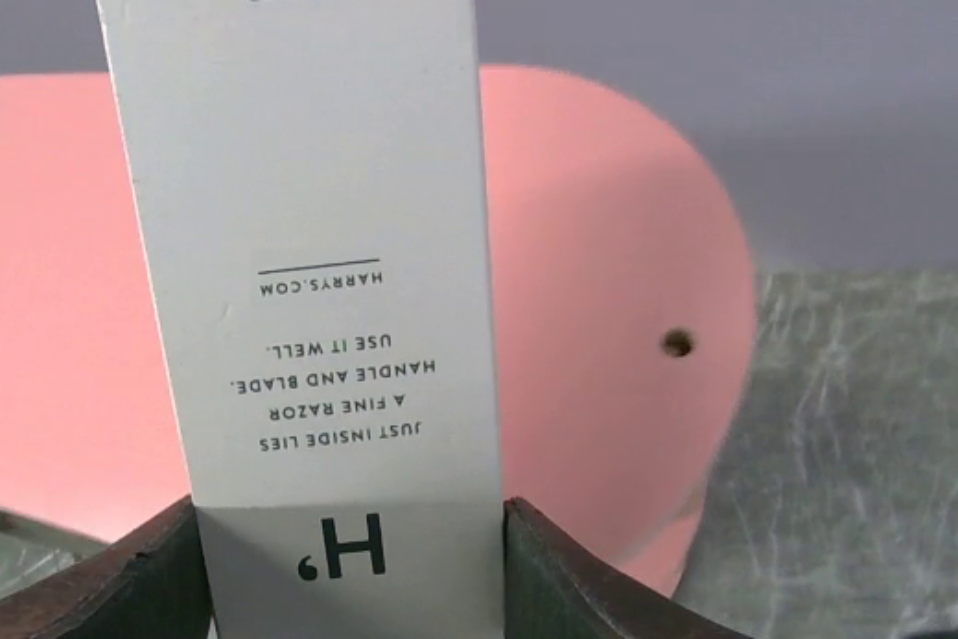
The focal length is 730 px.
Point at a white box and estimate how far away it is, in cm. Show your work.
Pixel: (304, 139)
Edge pixels: (167, 367), (493, 346)
Apparent span = √((493 − 167)² + (367 − 346)²) = 327 px
Actual span ≈ 5.5 cm
Depth = focal length × actual span / apparent span = 730 × 5.5 / 327 = 12.3 cm
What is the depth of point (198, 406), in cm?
12.3
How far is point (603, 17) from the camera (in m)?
0.373
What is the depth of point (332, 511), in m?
0.129
